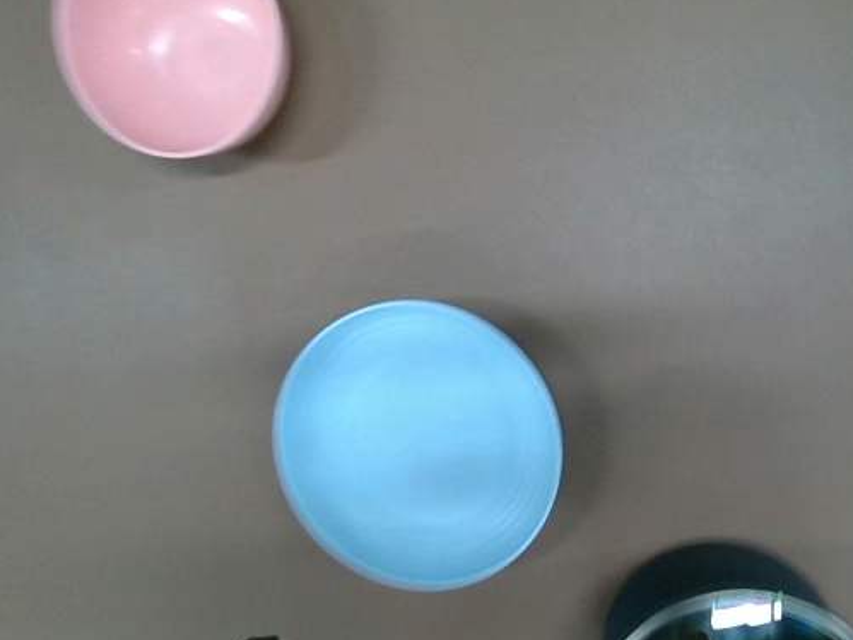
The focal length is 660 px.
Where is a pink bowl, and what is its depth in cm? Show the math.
Position in the image: (173, 69)
Edge pixels: (62, 75), (288, 75)
Span in pixels = 288 - 62 = 226 px
Actual span ≈ 13.6 cm
Distance from the camera = focal length · actual span / span in pixels = 660 · 13.6 / 226 = 39.7 cm
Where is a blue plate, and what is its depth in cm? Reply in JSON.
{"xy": [419, 444], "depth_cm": 46.5}
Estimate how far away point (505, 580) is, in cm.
48.2
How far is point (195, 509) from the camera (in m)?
0.499
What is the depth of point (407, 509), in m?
0.474
